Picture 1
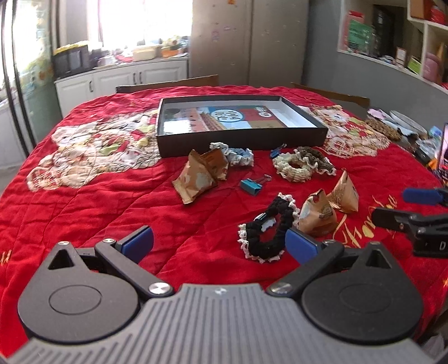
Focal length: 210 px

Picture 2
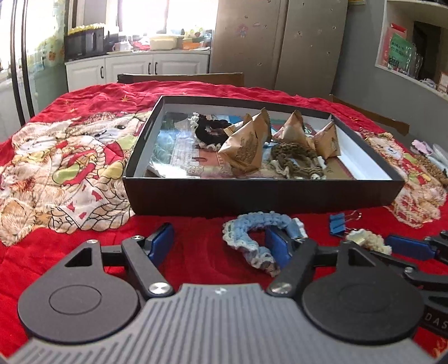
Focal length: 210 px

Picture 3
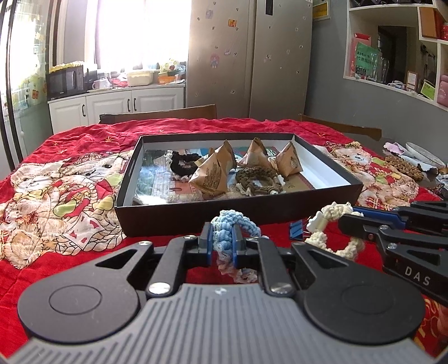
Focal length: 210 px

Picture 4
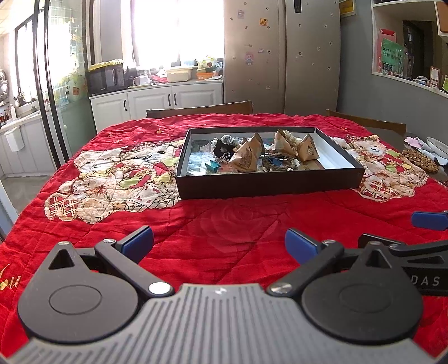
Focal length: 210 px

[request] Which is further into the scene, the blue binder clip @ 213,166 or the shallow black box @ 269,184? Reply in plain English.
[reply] Out of the blue binder clip @ 213,166 and the shallow black box @ 269,184, the one further from the camera is the blue binder clip.
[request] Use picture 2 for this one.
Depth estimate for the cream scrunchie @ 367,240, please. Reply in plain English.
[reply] Measured from the camera, the cream scrunchie @ 367,240 is 15.0 centimetres away.
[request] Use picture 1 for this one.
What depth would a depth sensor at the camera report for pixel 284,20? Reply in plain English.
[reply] The camera sees pixel 284,20 at a depth of 120.0 centimetres.
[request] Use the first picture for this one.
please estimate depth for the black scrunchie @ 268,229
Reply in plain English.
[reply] From the lens, the black scrunchie @ 268,229 is about 21.7 centimetres away.
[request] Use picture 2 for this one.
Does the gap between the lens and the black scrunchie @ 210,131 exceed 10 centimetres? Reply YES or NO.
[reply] YES
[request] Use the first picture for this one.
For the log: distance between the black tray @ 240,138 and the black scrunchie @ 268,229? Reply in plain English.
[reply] A straight line from the black tray @ 240,138 to the black scrunchie @ 268,229 would be 17.0 centimetres long.
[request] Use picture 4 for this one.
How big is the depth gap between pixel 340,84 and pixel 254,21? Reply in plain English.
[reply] From the viewpoint, pixel 340,84 is farther than pixel 254,21 by approximately 25.8 centimetres.
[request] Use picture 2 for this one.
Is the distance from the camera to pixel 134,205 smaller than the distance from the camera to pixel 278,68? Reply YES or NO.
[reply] YES
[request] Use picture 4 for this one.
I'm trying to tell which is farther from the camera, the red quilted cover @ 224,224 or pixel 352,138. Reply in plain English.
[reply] As for the red quilted cover @ 224,224 and pixel 352,138, the farther away is pixel 352,138.
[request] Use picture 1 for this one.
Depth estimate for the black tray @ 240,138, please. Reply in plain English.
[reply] The camera is separated from the black tray @ 240,138 by 33.5 centimetres.
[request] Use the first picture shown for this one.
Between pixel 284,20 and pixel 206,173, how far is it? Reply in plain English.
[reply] Measured point to point, pixel 206,173 and pixel 284,20 are 159.2 centimetres apart.
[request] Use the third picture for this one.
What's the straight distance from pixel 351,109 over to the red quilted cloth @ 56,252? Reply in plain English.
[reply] The direct distance between pixel 351,109 and the red quilted cloth @ 56,252 works out to 145.9 centimetres.
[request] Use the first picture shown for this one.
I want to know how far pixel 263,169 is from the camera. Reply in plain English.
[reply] Relative to the camera, pixel 263,169 sits at a depth of 31.1 centimetres.
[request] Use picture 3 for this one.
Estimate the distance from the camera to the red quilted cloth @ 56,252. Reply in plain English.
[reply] In camera coordinates, the red quilted cloth @ 56,252 has a depth of 16.2 centimetres.
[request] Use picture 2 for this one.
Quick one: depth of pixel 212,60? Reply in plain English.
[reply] The depth of pixel 212,60 is 118.3 centimetres.
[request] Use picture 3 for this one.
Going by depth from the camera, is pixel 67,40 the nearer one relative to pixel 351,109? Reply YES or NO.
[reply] NO
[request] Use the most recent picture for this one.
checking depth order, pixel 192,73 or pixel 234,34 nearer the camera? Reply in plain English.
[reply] Depth-wise, of pixel 192,73 and pixel 234,34, the nearer is pixel 234,34.
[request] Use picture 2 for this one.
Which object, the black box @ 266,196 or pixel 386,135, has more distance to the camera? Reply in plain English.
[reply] Between the black box @ 266,196 and pixel 386,135, the one lying at greater depth is pixel 386,135.
